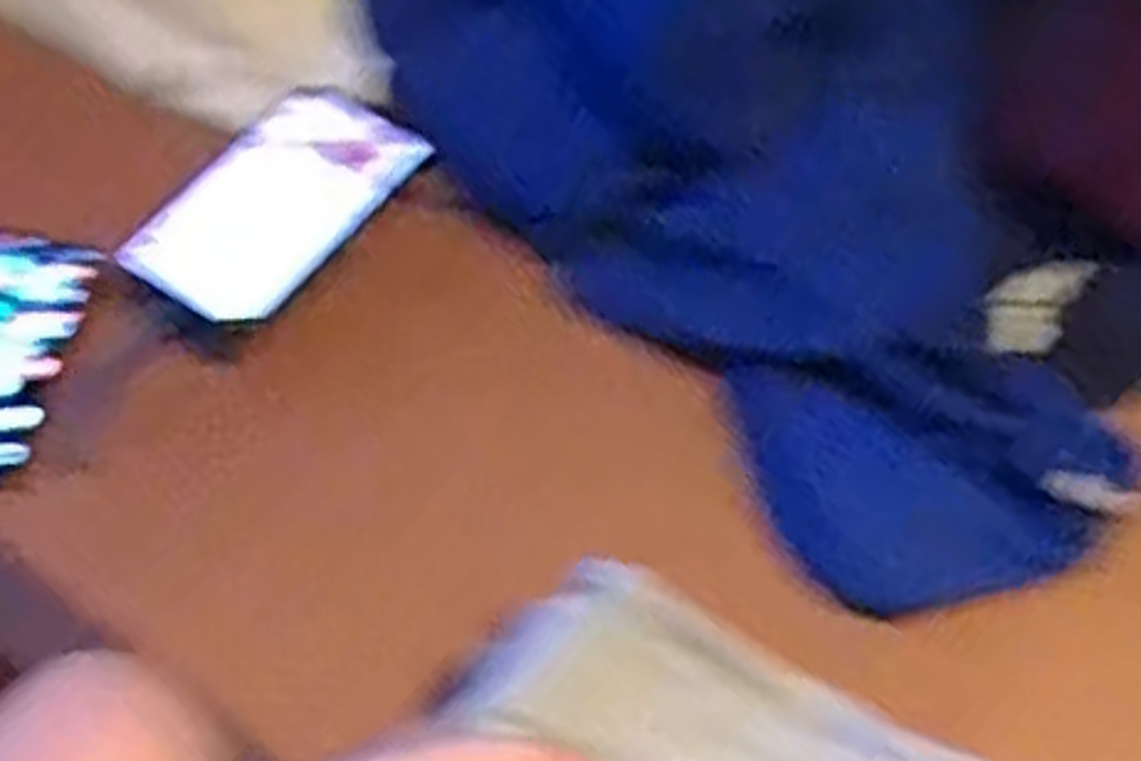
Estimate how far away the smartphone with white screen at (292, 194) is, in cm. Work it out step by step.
Edges: (172, 302), (368, 107)
Physical span ≈ 14.5 cm
Span in the image = √((368 − 172)² + (302 − 107)²) = 276 px
Focal length ≈ 1460 px
Distance from the camera = focal length × physical span ÷ span in the image = 1460 × 14.5 ÷ 276 = 76.7 cm
